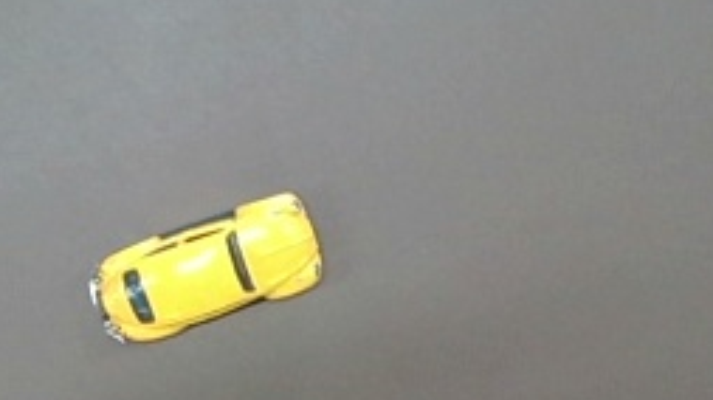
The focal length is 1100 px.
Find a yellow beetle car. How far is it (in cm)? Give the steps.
Location: (207, 263)
Edge pixels: (99, 307), (316, 234)
Span in pixels = √((316 − 99)² + (307 − 234)²) = 229 px
Actual span ≈ 10.8 cm
Depth = focal length × actual span / span in pixels = 1100 × 10.8 / 229 = 51.9 cm
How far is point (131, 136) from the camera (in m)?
0.520
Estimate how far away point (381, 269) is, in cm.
53.5
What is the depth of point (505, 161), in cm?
52.7
